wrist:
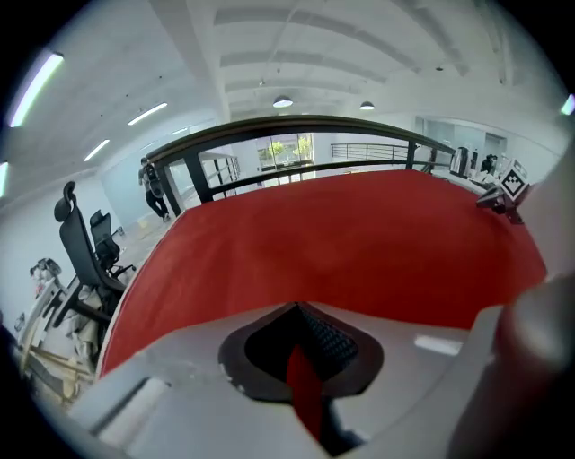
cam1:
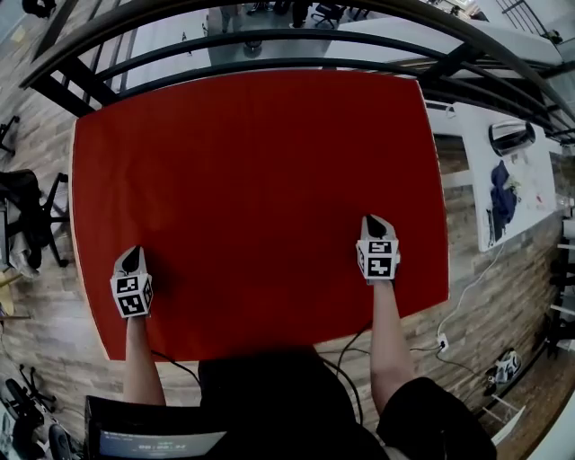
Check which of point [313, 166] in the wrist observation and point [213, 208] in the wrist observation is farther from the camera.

point [313, 166] in the wrist observation

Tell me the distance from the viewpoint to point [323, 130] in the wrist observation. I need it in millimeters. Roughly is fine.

513

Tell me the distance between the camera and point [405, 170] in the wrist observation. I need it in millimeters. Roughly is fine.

628

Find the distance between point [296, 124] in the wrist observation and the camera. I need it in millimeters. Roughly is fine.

463

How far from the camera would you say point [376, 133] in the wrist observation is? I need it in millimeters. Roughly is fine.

584

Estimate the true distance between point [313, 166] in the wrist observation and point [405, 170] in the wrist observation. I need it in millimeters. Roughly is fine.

579

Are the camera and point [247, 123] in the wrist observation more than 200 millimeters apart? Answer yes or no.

yes

